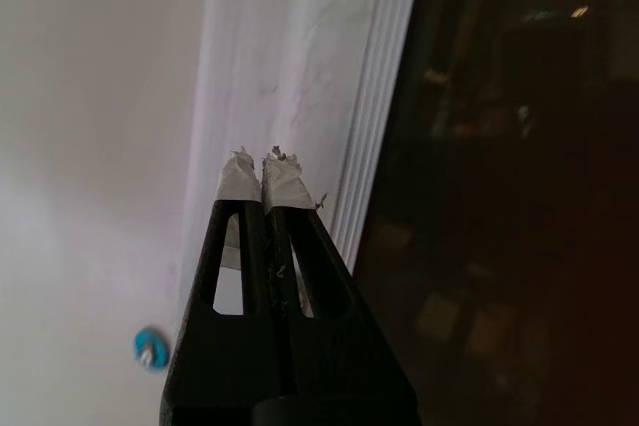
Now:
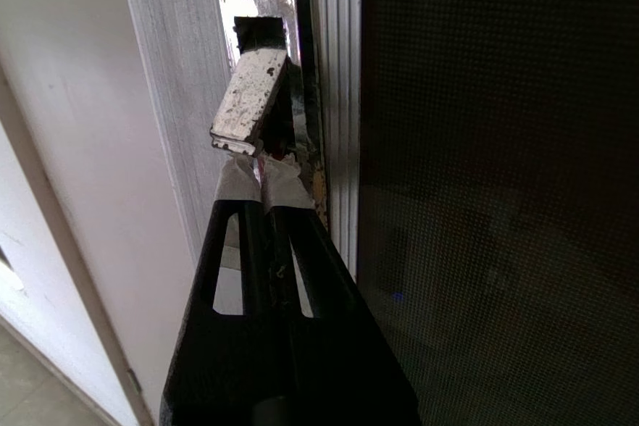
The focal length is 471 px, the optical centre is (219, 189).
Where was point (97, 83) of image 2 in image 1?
[40, 230]
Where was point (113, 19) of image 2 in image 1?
[77, 185]
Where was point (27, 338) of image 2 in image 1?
out of view
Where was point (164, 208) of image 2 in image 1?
[73, 358]
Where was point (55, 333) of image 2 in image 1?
out of view
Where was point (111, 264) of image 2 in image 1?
out of view
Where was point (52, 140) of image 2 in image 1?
out of view
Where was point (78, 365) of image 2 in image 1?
out of view
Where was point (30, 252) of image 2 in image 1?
out of view
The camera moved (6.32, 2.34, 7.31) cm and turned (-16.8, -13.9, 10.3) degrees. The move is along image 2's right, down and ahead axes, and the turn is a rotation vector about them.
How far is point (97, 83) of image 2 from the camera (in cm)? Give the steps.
In image 1: (40, 230)
Lens distortion: small
Without the rotation = (40, 230) rotated by (16.8, 13.9, -10.3) degrees = (158, 112)
Disparity in x = 158 − 97 = 61 px
Pixels from centre = 158 − 219 = -61 px
Depth = (focal length × move right − pixels from centre × move ahead) / disparity = (471 × 6.32 − (-61) × 7.31) / 61 = (2976.72 − (-445.91)) / 61 = 3422.63 / 61 = 56.1 cm
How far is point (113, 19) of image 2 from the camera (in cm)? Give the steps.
In image 1: (77, 185)
Lens distortion: small
Without the rotation = (77, 185) rotated by (16.8, 13.9, -10.3) degrees = (181, 62)
Disparity in x = 181 − 113 = 68 px
Pixels from centre = 181 − 219 = -38 px
Depth = (focal length × move right − pixels from centre × move ahead) / disparity = (471 × 6.32 − (-38) × 7.31) / 68 = (2976.72 − (-277.78)) / 68 = 3254.5 / 68 = 47.9 cm
